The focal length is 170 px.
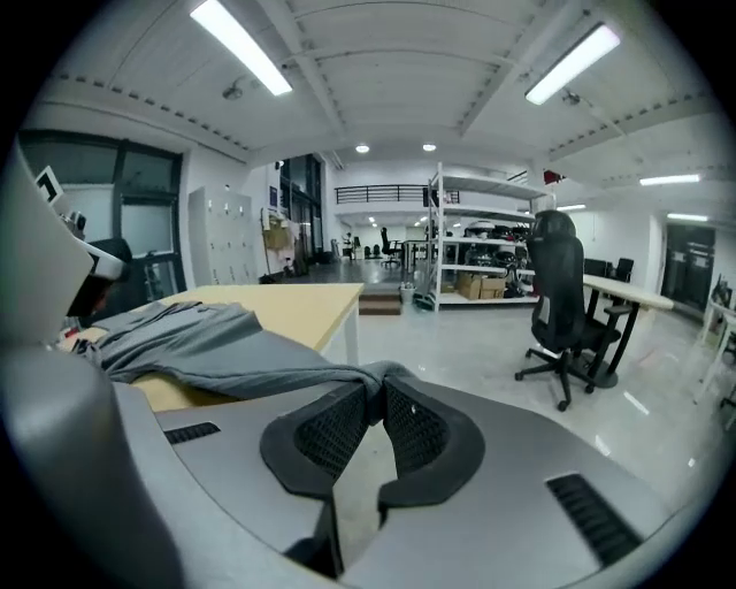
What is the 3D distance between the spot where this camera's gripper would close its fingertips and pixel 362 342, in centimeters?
163.4

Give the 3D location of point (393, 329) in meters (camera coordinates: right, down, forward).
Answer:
(0.172, 0.377, 1.909)

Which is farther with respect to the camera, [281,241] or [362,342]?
[281,241]

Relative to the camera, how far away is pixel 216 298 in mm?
543

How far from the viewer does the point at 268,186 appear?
305.2 cm

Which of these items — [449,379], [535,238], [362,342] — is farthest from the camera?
[362,342]

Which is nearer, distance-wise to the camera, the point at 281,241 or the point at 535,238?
the point at 535,238

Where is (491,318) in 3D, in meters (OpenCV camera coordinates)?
(1.481, 0.291, 2.037)

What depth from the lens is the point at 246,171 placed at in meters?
2.369

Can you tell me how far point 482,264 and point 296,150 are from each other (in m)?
3.468

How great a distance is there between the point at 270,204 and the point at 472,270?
13.647ft

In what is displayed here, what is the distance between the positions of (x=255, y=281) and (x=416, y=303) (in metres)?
2.566

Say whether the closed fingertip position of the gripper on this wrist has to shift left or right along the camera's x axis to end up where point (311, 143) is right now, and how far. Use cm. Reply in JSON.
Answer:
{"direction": "left", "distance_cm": 109.9}

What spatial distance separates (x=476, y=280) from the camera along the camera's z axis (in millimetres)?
2145

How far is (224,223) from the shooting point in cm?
175.5

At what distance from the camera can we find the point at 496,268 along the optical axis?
2.087 m

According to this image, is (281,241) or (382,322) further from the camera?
(281,241)

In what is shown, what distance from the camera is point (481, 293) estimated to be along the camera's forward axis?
2.203m

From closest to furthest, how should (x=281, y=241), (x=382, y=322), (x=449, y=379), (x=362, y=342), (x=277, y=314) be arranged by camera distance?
(x=277, y=314)
(x=449, y=379)
(x=362, y=342)
(x=382, y=322)
(x=281, y=241)

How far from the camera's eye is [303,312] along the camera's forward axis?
16.11 inches

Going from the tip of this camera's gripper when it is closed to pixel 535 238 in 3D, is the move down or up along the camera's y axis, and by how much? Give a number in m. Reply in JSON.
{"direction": "up", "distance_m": 0.389}

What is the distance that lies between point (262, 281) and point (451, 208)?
3.473m

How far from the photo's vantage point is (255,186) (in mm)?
2696

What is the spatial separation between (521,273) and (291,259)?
446.7 cm

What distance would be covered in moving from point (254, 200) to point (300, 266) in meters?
1.719

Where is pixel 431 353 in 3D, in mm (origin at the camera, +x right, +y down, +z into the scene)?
(471, 511, 1458)

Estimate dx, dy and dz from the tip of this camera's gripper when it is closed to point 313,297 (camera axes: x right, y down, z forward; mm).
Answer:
(-200, -48, 427)
